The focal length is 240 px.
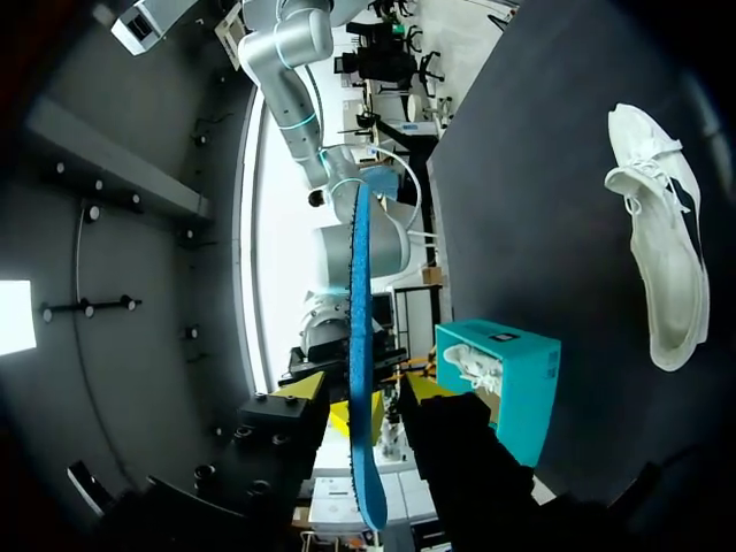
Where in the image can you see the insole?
(359, 346)

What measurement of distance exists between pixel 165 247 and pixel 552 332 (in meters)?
3.23

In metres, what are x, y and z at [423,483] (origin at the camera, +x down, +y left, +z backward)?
(2.511, -0.724, -2.184)

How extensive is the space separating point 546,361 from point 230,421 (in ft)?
12.58

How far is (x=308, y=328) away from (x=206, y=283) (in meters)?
3.21

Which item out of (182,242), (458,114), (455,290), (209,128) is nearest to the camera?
(458,114)

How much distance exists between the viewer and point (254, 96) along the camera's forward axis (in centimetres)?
279.7

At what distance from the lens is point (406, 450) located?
8.247 feet

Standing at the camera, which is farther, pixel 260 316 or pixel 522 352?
pixel 260 316

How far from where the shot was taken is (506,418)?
1.027 ft

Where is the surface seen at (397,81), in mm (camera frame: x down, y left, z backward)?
(-2260, -357, -2024)

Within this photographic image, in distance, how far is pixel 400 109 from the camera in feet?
10.79

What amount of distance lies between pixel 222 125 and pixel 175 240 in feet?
6.74

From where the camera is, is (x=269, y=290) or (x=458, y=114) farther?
(x=269, y=290)

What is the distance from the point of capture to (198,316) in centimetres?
272.8

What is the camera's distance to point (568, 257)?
302mm

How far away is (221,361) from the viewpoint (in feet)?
9.07

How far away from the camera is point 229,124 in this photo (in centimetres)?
281.6
